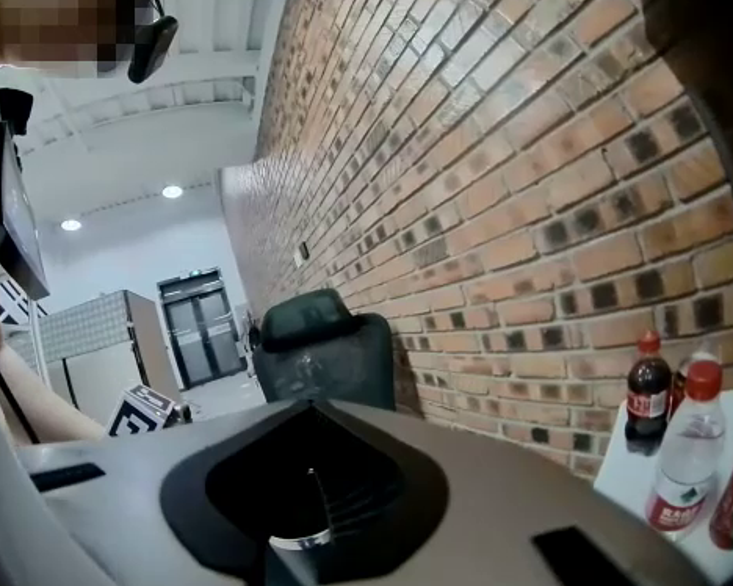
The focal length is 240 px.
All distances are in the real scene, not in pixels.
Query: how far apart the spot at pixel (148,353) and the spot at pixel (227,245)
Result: ~4.28 m
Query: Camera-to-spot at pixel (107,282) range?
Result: ~3.55 m
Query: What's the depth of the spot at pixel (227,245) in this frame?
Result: ~5.26 m
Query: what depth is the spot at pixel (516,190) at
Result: ~0.39 m
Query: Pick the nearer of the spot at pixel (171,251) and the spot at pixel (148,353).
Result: the spot at pixel (148,353)
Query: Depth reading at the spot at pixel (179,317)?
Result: ~4.66 m
